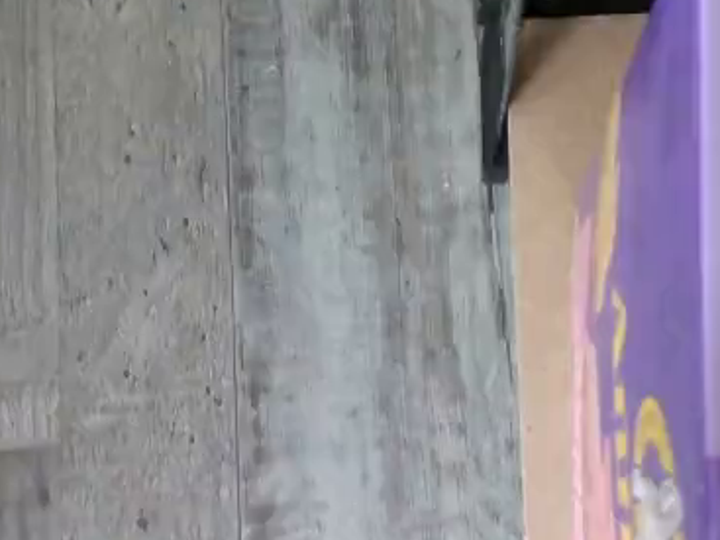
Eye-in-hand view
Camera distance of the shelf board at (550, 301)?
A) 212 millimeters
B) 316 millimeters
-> B
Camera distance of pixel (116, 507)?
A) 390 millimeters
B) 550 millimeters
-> A
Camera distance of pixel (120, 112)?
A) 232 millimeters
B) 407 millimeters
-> B
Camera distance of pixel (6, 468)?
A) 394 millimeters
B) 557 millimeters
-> A
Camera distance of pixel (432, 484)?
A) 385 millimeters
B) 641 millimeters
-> A
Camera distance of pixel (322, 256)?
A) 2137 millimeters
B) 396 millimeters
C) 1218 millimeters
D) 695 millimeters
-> B
